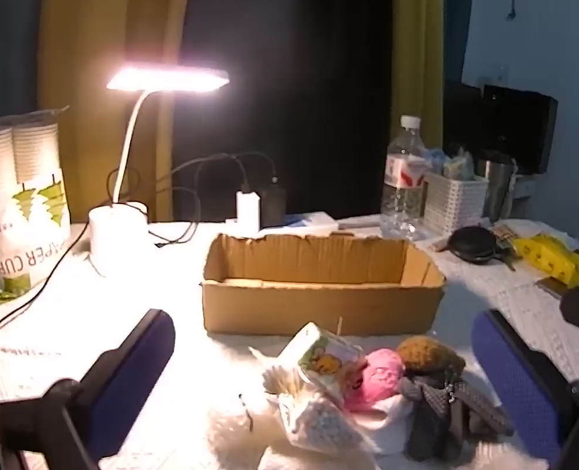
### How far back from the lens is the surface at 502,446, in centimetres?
22.7 cm

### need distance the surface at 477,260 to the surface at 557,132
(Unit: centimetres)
181.7 cm

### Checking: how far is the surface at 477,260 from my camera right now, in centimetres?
55.4 cm

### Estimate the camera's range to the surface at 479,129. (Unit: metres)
1.765 m

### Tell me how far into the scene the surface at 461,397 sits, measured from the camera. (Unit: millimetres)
257 mm

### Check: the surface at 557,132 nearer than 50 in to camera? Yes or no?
no

